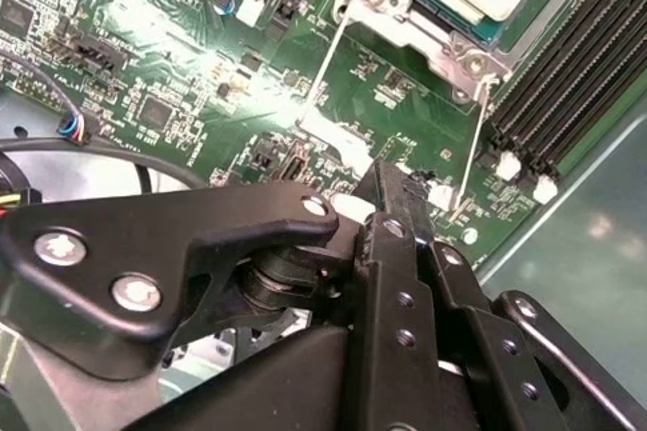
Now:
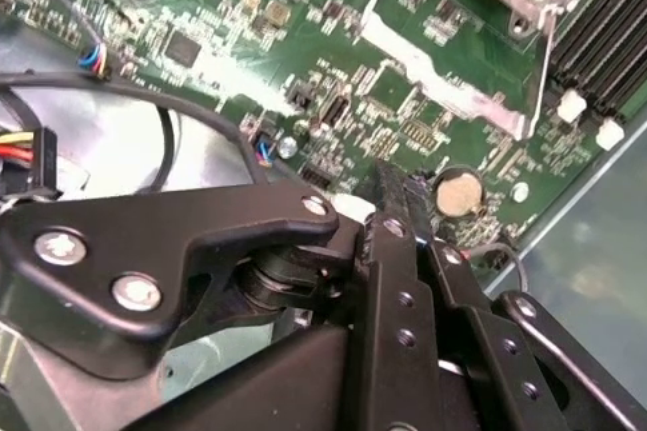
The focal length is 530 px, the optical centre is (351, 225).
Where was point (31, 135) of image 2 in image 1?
[18, 196]
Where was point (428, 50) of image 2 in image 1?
[379, 112]
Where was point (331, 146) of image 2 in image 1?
hidden
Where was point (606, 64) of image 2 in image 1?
[542, 126]
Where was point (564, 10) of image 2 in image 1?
[501, 80]
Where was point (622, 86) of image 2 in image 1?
[558, 144]
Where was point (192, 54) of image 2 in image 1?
[164, 117]
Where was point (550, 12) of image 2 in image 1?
[485, 85]
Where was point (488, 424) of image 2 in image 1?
on the gripper
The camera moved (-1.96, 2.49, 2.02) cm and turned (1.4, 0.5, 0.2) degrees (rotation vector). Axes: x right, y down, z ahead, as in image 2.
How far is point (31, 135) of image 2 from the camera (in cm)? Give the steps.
Same point in image 1: (18, 196)
Lens distortion: small
Without the rotation = (18, 196) rotated by (-1.4, -0.5, -0.2) degrees = (12, 210)
Parallax in y = 210 - 135 = 75 px
Pixels from centre = 210 - 225 = -15 px
Depth = (focal length * move down - pixels from centre * move ahead) / parallax = (530 * 2.49 - (-15) * 2.02) / 75 = (1319.7 - (-30.3)) / 75 = 1350 / 75 = 18.0 cm
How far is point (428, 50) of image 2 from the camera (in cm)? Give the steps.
Same point in image 1: (379, 112)
Lens distortion: small
Without the rotation = (379, 112) rotated by (-1.4, -0.5, -0.2) degrees = (374, 125)
Parallax in y = 125 - 50 = 75 px
Pixels from centre = 125 - 225 = -100 px
Depth = (focal length * move down - pixels from centre * move ahead) / parallax = (530 * 2.49 - (-100) * 2.02) / 75 = (1319.7 - (-202)) / 75 = 1521.7 / 75 = 20.3 cm
